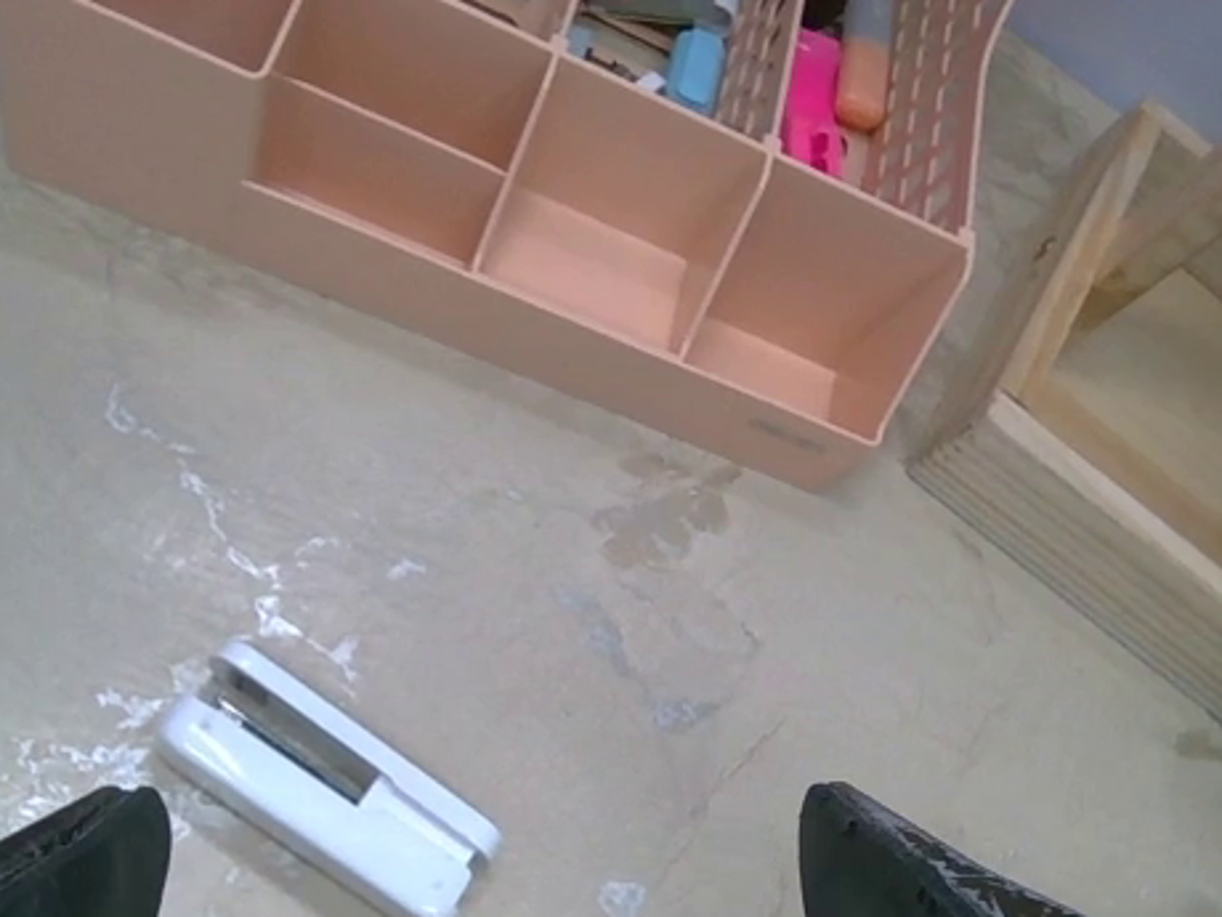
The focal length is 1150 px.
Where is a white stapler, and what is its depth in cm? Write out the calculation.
Pixel: (259, 742)
Edge pixels: (198, 696), (464, 890)
Apparent size = sqrt((464 - 198)**2 + (890 - 696)**2) = 329 px
Physical size ~ 9.7 cm
Depth = focal length * physical size / apparent size = 1150 * 9.7 / 329 = 33.9 cm
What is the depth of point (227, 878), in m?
0.34
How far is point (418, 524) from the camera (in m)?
0.40
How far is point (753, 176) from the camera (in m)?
0.39
